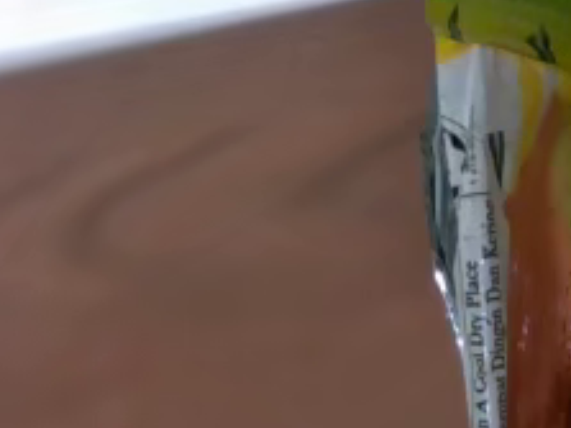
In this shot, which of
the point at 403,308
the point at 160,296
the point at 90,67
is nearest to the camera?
the point at 403,308

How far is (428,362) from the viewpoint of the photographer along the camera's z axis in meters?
0.32

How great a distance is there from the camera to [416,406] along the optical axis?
1.034 feet

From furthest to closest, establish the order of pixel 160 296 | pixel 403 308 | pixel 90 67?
pixel 90 67
pixel 160 296
pixel 403 308

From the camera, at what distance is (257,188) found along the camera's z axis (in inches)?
15.05

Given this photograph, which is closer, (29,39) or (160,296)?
(160,296)

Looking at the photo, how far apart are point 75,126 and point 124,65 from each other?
39 millimetres

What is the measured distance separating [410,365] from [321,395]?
0.122 feet

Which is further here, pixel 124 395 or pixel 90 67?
pixel 90 67

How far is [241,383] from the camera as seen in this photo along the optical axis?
1.125ft

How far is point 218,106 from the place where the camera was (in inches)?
16.11

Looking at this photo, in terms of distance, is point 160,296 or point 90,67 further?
point 90,67

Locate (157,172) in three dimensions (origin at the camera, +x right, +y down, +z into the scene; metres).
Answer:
(-0.055, -0.018, 0.402)

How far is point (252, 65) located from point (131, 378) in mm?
155

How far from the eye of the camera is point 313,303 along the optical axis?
0.35m

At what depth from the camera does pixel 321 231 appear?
36.2 cm

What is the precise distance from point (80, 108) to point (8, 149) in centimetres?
3.8

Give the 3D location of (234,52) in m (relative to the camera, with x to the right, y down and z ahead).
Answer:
(-0.022, -0.077, 0.421)

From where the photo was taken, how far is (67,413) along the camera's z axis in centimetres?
36.1

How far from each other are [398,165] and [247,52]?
0.332ft

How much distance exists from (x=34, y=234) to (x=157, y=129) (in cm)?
7.2

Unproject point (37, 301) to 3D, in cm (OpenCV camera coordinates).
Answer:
(-10.3, 3.8, 39.1)

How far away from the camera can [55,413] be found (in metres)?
0.36
